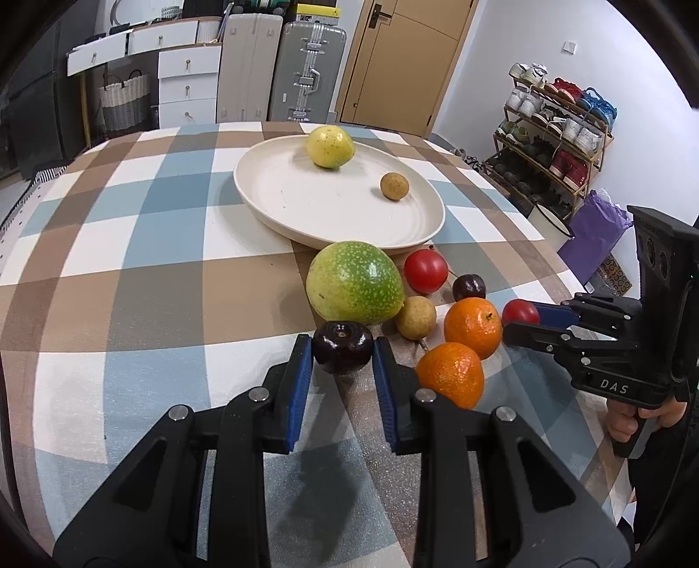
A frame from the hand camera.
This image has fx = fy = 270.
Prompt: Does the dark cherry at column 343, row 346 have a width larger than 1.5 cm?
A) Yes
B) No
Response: A)

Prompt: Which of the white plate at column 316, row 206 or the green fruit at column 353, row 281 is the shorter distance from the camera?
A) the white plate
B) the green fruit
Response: B)

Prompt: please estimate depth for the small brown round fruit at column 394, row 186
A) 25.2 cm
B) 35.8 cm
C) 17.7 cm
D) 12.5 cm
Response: A)

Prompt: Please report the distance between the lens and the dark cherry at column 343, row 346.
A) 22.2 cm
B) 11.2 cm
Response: B)

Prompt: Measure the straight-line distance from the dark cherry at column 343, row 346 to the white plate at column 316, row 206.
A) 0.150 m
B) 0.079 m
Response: A)

